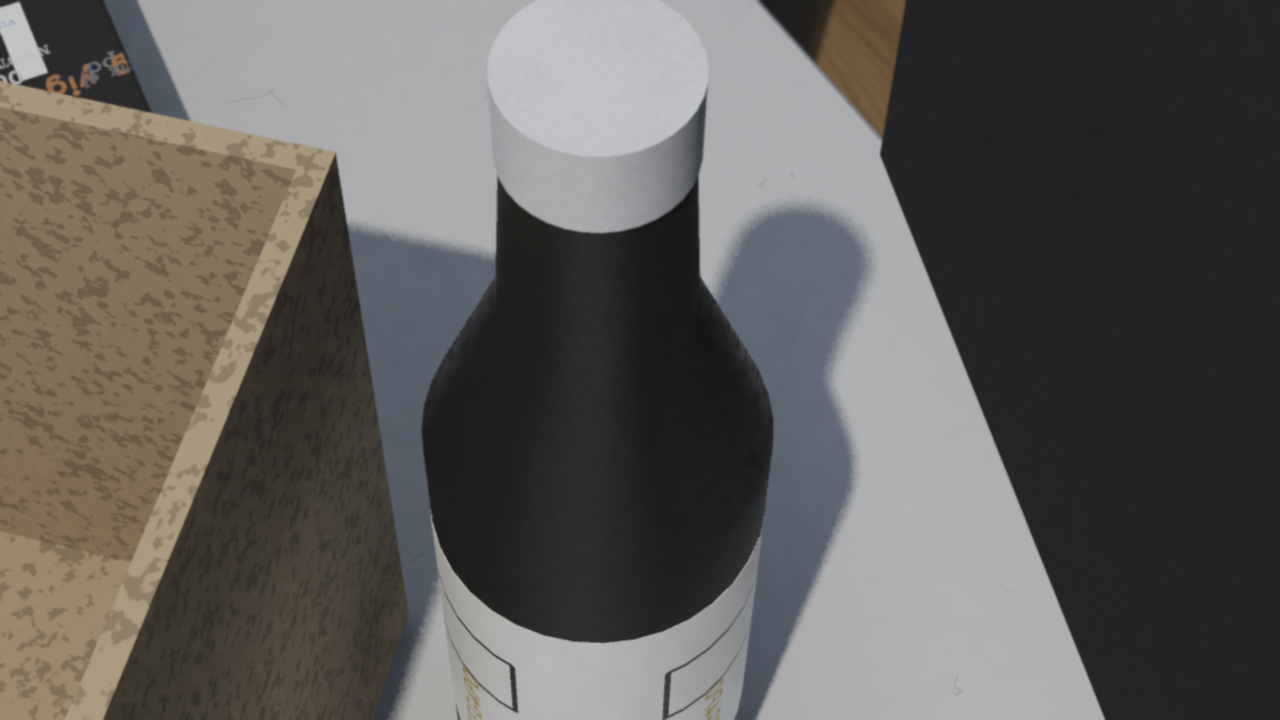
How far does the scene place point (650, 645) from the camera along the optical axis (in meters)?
0.389

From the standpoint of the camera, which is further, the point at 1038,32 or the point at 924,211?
the point at 924,211

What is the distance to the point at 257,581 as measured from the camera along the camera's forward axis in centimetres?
38.0

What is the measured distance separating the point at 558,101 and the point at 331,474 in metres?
0.135

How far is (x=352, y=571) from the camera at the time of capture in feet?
1.472

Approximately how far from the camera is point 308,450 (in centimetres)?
39.5

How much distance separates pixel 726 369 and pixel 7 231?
0.140 m

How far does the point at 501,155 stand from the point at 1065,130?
108mm

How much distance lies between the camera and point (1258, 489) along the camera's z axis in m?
0.322

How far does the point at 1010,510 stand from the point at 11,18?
0.906 feet

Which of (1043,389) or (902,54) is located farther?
(902,54)

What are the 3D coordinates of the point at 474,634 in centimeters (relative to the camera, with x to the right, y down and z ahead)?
(-3.0, 4.9, 40.4)

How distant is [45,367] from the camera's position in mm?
447

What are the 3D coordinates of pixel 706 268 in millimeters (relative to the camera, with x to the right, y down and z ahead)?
(17, -23, 569)

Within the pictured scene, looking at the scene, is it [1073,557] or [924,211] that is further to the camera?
[924,211]

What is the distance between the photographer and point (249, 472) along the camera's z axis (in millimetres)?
361

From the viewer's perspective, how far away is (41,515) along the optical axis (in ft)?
1.663
